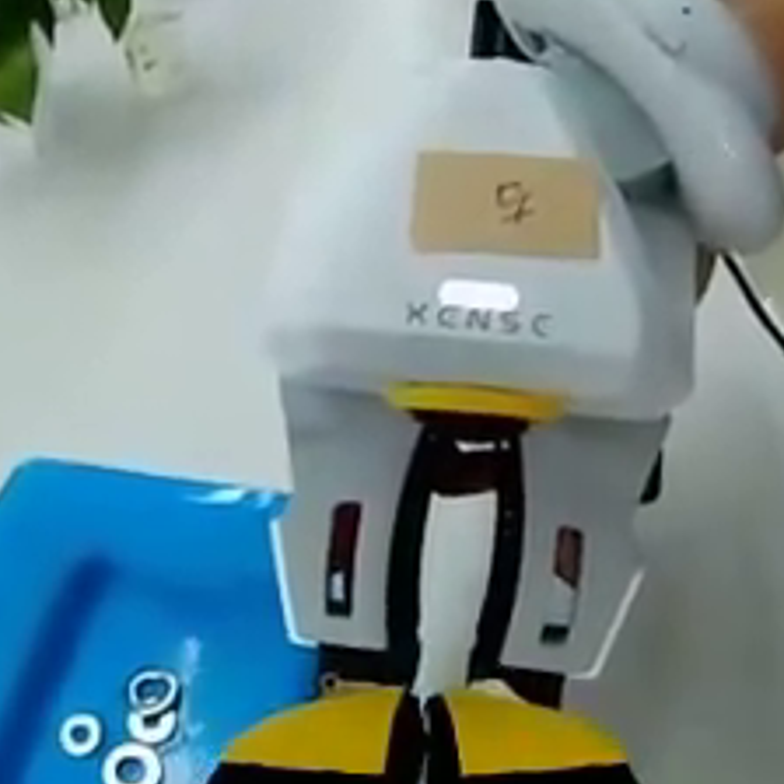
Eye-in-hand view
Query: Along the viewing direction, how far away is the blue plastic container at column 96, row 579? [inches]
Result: ~10.0 inches
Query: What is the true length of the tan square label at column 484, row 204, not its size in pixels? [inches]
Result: ~1.0 inches
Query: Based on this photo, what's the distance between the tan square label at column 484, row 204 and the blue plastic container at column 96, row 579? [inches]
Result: ~9.0 inches
